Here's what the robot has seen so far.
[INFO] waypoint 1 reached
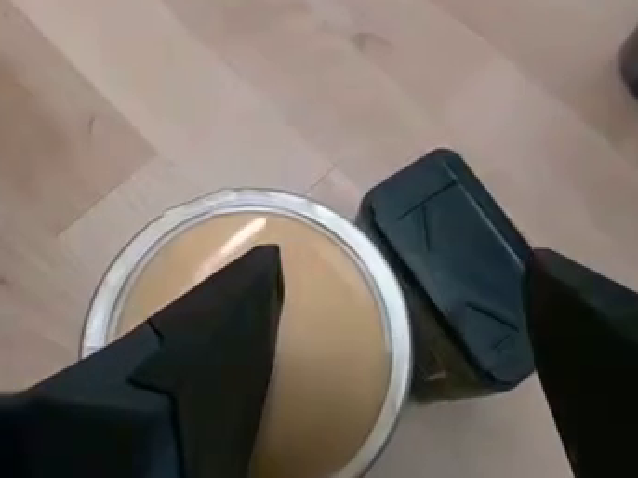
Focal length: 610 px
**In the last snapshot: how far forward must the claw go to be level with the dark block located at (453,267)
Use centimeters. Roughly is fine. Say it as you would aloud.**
Three centimetres

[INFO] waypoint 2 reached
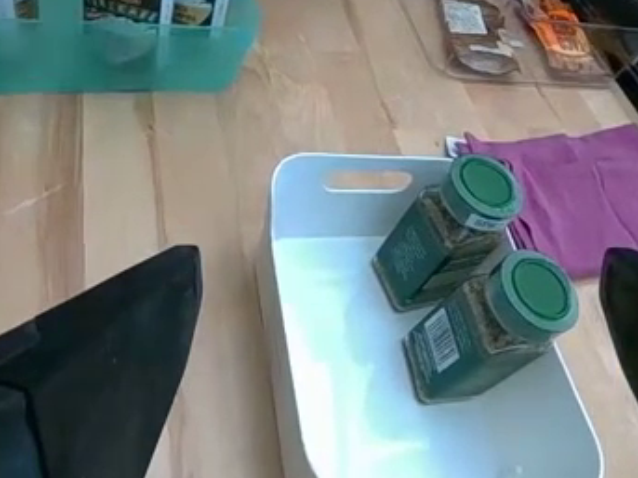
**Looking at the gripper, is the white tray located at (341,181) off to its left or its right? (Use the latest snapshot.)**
Left

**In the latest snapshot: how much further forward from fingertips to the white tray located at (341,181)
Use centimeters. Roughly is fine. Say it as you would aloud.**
Twenty-five centimetres

